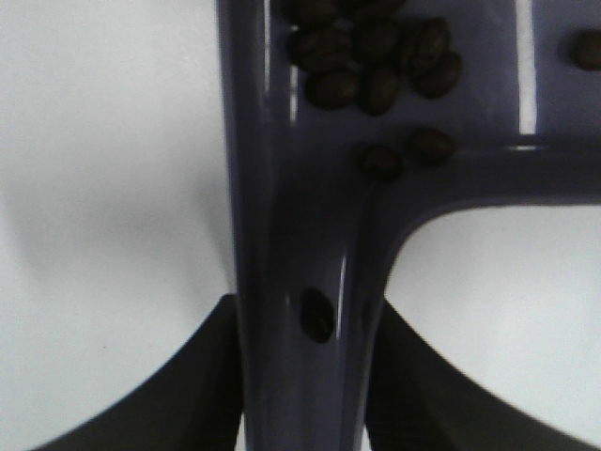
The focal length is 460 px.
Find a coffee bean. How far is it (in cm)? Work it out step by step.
Pixel: (332, 89)
Edge pixels: (306, 95), (357, 85)
Apparent size = √((357 − 306)² + (95 − 85)²) = 52 px
Real size ≈ 1.3 cm
Depth = focal length × real size / apparent size = 460 × 1.3 / 52 = 11.5 cm
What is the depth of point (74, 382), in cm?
16.0
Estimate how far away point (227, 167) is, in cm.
12.6
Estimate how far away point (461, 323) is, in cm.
15.8
